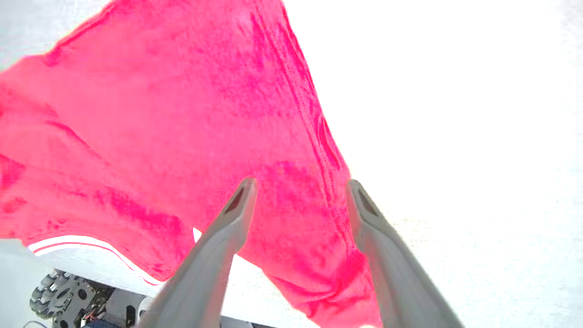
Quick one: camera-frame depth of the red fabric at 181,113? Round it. 0.18 m
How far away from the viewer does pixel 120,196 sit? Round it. 0.19 m
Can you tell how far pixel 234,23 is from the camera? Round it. 0.17 m
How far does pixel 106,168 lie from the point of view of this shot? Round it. 0.19 m
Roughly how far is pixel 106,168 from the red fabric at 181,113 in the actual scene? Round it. 0.08 m
